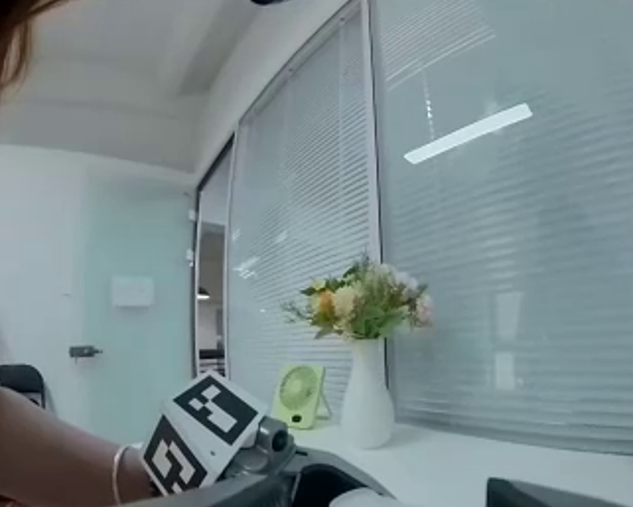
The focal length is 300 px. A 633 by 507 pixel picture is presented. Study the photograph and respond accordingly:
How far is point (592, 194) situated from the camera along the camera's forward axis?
1.221 feet

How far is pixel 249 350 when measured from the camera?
127.8 cm

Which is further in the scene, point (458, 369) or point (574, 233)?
point (458, 369)

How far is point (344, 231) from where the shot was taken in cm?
87.5

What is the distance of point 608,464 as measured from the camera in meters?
0.21

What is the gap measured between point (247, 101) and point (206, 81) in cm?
145.7

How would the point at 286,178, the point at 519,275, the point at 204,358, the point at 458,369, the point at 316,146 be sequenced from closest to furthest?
1. the point at 519,275
2. the point at 458,369
3. the point at 316,146
4. the point at 286,178
5. the point at 204,358

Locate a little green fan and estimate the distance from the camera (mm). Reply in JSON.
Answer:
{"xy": [304, 395], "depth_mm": 636}

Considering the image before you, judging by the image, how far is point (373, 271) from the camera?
0.53 m

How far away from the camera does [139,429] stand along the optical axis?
180.1 centimetres

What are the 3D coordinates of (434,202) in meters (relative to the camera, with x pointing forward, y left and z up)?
(0.640, -0.257, 0.123)

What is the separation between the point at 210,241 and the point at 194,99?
1453mm

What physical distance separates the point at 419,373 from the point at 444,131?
1.845 ft

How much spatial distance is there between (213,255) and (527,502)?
2589 millimetres

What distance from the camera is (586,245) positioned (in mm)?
366

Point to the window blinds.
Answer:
(626,223)

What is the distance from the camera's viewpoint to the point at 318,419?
66.0cm

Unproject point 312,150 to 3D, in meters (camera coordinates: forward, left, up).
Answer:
(1.109, 0.020, 0.372)

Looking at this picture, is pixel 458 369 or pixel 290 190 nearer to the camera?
pixel 458 369
